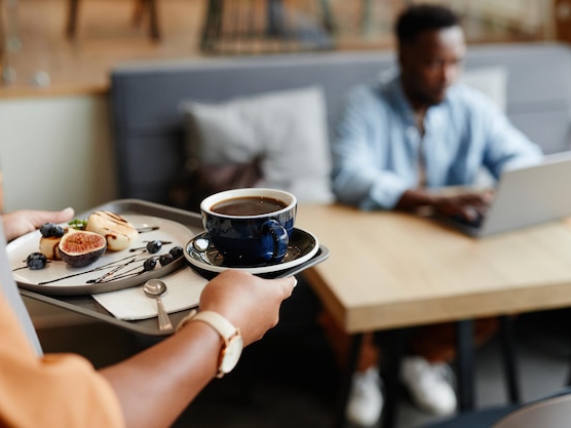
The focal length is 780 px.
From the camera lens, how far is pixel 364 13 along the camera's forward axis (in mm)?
3863

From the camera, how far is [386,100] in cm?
229

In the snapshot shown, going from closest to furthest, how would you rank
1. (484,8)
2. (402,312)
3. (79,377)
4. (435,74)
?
(79,377), (402,312), (435,74), (484,8)

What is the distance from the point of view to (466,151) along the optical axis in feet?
7.62

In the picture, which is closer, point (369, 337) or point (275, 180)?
point (369, 337)

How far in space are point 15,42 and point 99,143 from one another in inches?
54.2

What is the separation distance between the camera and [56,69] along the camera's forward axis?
11.2 ft

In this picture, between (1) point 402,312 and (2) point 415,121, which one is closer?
(1) point 402,312

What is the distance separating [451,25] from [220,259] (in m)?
1.57

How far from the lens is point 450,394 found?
2.34 meters

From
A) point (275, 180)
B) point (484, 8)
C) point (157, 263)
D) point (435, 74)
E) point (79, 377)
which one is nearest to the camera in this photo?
point (79, 377)

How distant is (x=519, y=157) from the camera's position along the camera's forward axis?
229cm

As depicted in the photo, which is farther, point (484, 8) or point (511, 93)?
point (484, 8)

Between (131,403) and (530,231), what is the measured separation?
1376mm

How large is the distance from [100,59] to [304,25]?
104cm

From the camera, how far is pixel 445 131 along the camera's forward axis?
7.60ft

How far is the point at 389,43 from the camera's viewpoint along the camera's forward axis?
3.64 meters

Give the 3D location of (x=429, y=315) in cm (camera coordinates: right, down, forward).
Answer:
(28, 19, 148)

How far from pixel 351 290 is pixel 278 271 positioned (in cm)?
72

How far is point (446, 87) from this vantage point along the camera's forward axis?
7.23 ft

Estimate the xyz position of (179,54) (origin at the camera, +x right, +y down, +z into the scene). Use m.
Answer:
(-0.55, -0.83, 4.05)

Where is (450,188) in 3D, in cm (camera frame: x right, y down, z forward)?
(45, -7, 211)

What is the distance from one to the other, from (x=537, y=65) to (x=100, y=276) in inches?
104
